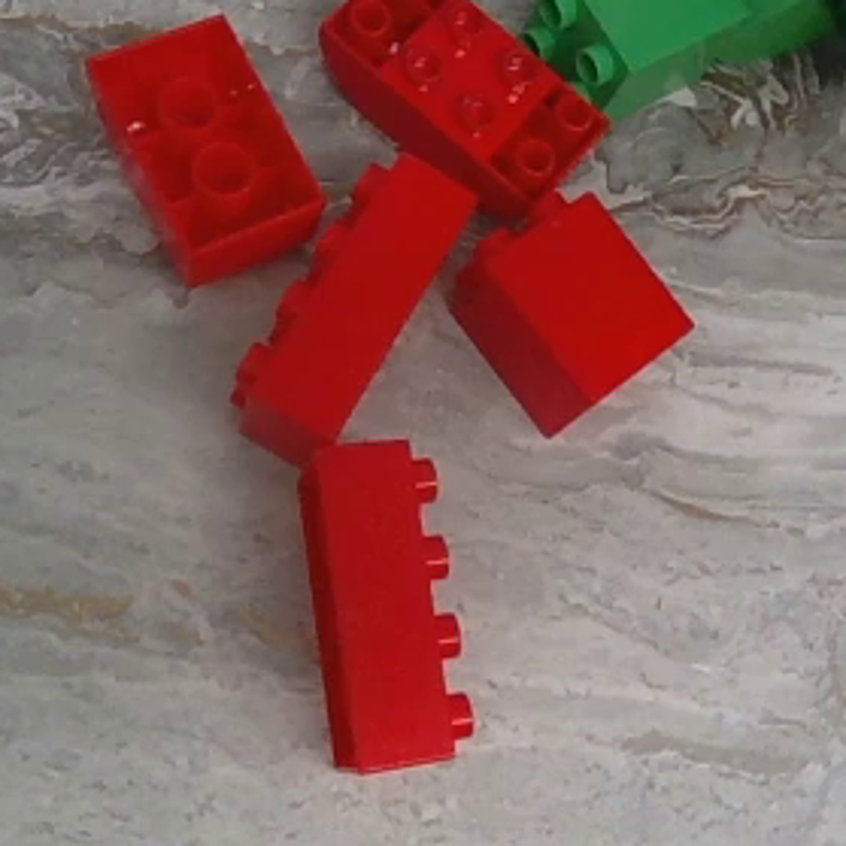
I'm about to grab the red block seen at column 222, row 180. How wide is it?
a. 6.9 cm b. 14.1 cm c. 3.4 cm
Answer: c.
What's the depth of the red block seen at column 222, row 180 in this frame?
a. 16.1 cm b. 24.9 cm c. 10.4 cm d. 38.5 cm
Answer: b.
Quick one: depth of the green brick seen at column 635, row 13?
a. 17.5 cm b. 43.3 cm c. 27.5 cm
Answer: c.
